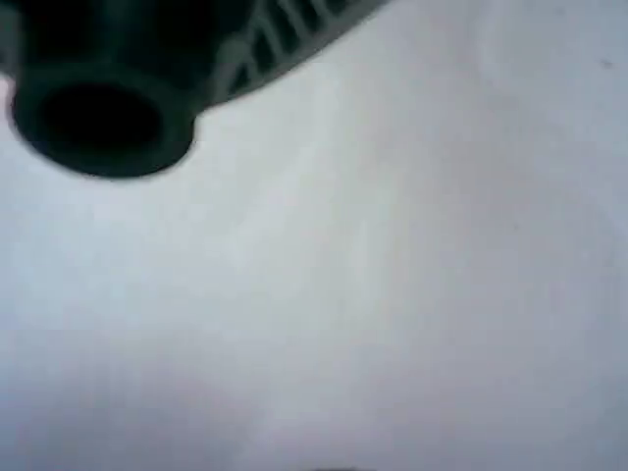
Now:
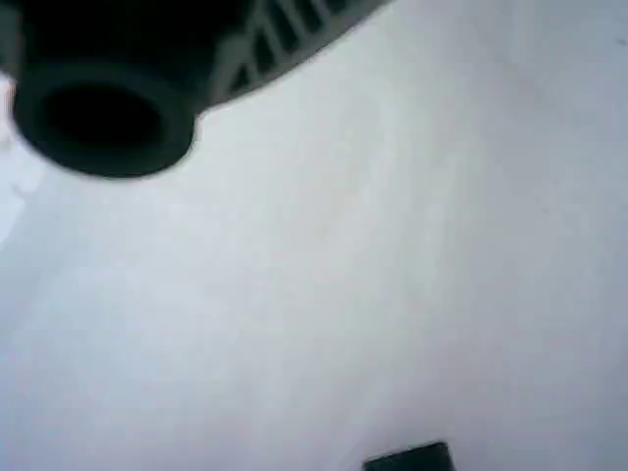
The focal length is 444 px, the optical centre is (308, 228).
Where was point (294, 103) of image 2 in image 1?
[384, 75]
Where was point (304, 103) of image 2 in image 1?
[397, 77]
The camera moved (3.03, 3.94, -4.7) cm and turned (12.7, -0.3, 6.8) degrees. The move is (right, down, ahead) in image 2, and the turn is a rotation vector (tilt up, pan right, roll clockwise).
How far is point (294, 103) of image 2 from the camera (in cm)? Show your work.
In image 1: (384, 75)
Lens distortion: small
With the camera's turn undone = (384, 75) rotated by (-12.7, 0.3, -6.8) degrees = (370, 171)
Parallax in x = 370 − 294 = 76 px
Pixels from centre = 370 − 308 = 62 px
Depth = (focal length × move right − pixels from centre × move ahead) / parallax = (444 × 3.03 − 62 × (-4.7)) / 76 = (1345.32 − (-291.4)) / 76 = 1636.72 / 76 = 21.5 cm
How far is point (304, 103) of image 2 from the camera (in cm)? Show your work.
In image 1: (397, 77)
Lens distortion: small
With the camera's turn undone = (397, 77) rotated by (-12.7, 0.3, -6.8) degrees = (383, 171)
Parallax in x = 383 − 304 = 79 px
Pixels from centre = 383 − 308 = 75 px
Depth = (focal length × move right − pixels from centre × move ahead) / parallax = (444 × 3.03 − 75 × (-4.7)) / 79 = (1345.32 − (-352.5)) / 79 = 1697.82 / 79 = 21.5 cm
